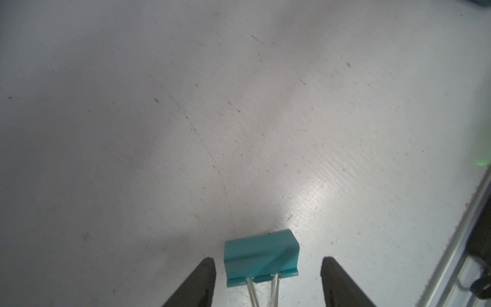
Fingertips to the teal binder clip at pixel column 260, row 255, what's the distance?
It's 1.1 centimeters.

